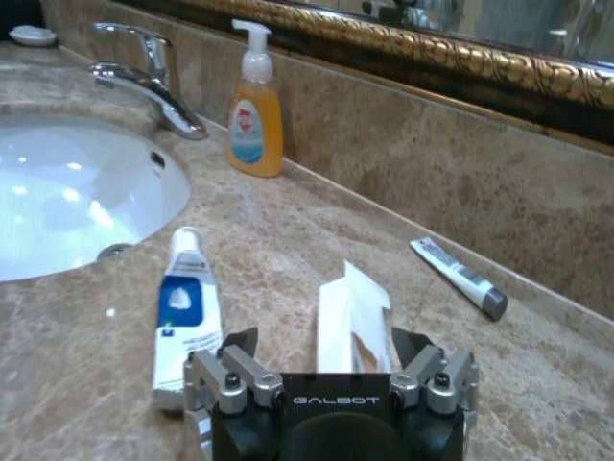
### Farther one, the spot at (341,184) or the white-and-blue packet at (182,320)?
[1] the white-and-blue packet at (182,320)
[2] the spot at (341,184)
2

